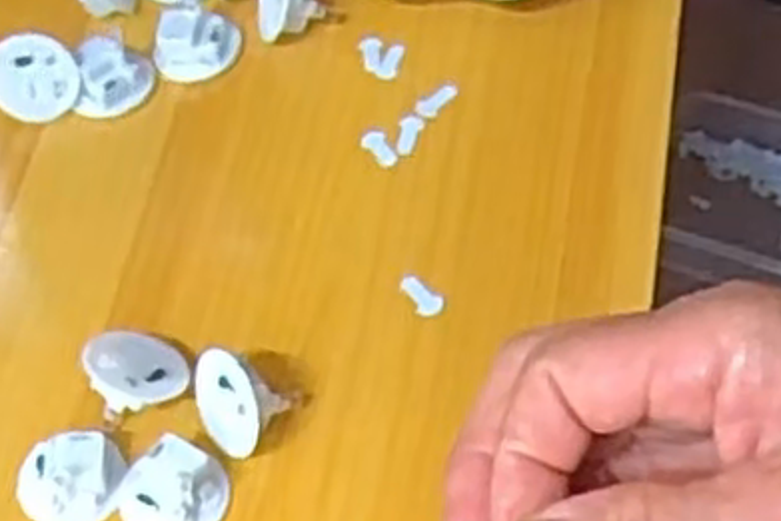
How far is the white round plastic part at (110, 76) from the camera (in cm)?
49.6
